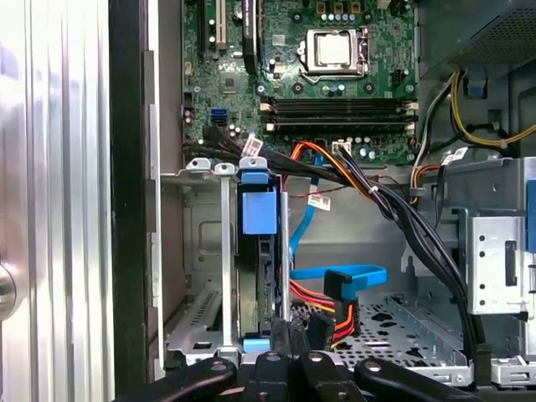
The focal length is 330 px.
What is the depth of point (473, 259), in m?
0.204
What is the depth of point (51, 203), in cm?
36.5
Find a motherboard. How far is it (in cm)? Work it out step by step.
Pixel: (281, 71)
Endpoints: (183, 82), (415, 82)
Apparent span = 415 − 183 = 232 px
Real span ≈ 24.3 cm
Distance from the camera = focal length × real span ÷ apparent span = 330 × 24.3 ÷ 232 = 34.6 cm
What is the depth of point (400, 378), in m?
0.108
